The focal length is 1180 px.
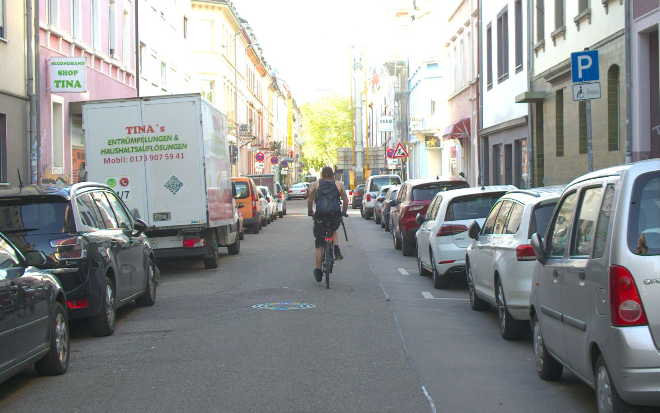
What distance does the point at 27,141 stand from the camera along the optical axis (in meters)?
24.6

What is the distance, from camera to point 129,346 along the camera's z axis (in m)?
11.4

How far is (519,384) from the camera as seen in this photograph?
9004 mm

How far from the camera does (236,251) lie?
27.0 meters

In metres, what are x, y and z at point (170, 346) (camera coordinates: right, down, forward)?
(-1.49, 1.35, 11.16)

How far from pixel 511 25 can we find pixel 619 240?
105 ft

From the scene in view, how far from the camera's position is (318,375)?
360 inches

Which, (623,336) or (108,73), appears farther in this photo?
(108,73)

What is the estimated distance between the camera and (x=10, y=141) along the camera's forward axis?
77.7 feet

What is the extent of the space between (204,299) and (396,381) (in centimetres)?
678

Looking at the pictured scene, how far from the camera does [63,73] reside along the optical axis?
87.9 feet

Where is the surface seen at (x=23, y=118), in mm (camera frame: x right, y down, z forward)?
(-6242, -1694, 24127)

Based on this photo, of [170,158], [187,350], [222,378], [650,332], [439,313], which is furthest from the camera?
[170,158]

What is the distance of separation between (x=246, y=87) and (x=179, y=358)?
69752 millimetres

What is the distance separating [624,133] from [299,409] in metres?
16.2

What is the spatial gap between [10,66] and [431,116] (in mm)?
48328

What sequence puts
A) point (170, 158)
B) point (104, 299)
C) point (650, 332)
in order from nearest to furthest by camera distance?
point (650, 332)
point (104, 299)
point (170, 158)

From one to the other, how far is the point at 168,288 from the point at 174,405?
9.82 meters

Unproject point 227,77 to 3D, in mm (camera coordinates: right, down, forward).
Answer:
(-5984, -7382, 70255)

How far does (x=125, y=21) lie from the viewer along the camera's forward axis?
1407 inches

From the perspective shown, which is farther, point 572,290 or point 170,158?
point 170,158

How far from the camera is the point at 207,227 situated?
69.4 ft

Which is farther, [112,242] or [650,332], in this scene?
[112,242]
